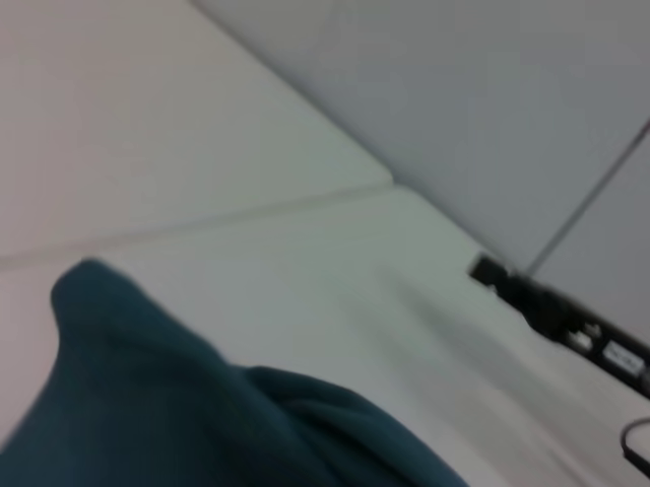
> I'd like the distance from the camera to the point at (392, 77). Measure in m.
~0.73 m
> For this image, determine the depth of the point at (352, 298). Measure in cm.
~52 cm
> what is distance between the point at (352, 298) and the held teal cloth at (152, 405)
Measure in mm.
~211 mm
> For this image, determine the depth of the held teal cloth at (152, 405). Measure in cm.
~36 cm
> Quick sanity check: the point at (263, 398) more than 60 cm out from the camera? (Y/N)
N
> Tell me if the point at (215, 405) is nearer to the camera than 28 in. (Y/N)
Y
